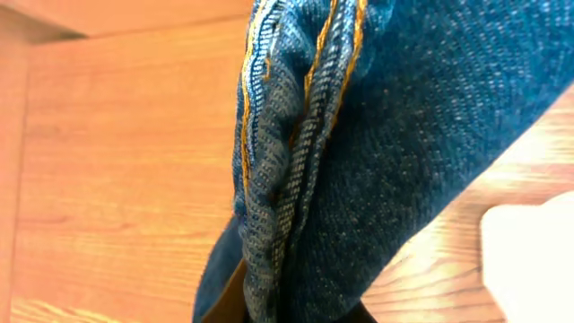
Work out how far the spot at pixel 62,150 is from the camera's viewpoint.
Around 42 cm.
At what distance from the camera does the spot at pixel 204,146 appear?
Around 35 cm.
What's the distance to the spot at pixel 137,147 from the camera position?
Around 38 cm.
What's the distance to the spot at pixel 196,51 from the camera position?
Around 36 cm.
